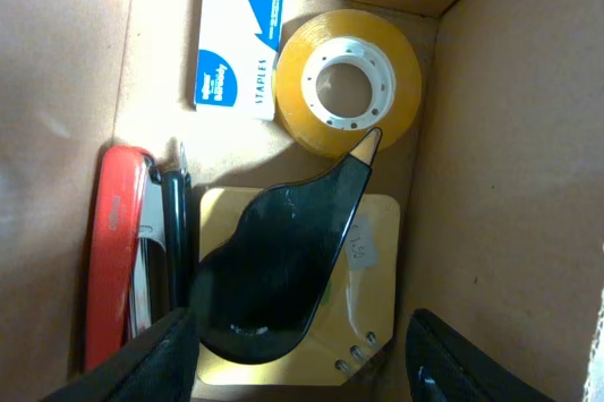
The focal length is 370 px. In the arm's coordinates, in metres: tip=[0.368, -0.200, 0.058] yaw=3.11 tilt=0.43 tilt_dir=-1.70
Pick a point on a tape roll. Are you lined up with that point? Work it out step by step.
Tape roll: pixel (346, 37)
Going straight down, the gripper lands at: (293, 291)
Gap right in the picture ≈ 0.019 m
Gap up in the picture ≈ 0.094 m
Picture right, in the arm's axes = (cos(yaw), sin(yaw)) = (cos(3.11), sin(3.11)) = (-1.000, 0.032)
Picture up, in the arm's axes = (-sin(yaw), cos(yaw)) = (-0.032, -1.000)
Move = gap right × picture right + gap up × picture up = 0.019 × (-1.000, 0.032) + 0.094 × (-0.032, -1.000) = (-0.022, -0.093) m
Goal = tip + move = (0.368, -0.200) + (-0.022, -0.093) = (0.346, -0.293) m
Distance to move = √((-0.022)² + (-0.093)²) = 0.096 m
Lined up (within 0.02 m)? 0.096 ≥ 0.02, so no
